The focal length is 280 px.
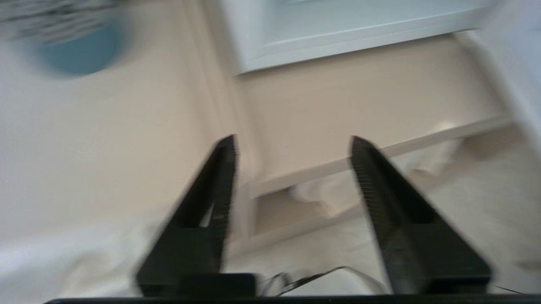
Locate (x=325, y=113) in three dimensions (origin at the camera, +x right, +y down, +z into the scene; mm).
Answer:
(70, -51, 352)

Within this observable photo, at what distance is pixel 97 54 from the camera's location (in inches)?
13.09

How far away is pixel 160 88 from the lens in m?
0.351

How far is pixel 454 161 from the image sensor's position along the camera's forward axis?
917 millimetres

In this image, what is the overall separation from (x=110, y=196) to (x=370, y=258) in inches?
42.30

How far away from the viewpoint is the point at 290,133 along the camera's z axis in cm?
33.6

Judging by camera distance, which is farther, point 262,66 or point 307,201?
point 307,201

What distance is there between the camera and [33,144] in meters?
0.306

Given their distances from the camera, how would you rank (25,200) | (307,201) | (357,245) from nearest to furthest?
(25,200) < (307,201) < (357,245)

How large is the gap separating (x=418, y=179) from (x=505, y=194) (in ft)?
2.839

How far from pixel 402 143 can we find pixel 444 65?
15.8 centimetres

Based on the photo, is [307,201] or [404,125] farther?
[307,201]

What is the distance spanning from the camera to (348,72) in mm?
383

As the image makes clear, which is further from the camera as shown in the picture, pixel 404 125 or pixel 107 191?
pixel 404 125

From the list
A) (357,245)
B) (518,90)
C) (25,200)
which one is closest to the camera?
(25,200)

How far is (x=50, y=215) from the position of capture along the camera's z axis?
27.4cm

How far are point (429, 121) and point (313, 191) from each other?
0.439m

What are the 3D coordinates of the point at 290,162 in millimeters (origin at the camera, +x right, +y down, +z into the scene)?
(22, 10, 320)

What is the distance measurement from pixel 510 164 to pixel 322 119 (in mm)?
1618

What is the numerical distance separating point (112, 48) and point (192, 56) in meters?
0.103

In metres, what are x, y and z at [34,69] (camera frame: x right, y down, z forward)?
(-0.301, -0.107, 0.351)

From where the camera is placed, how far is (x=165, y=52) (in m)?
0.377

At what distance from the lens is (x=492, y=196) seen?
1354mm
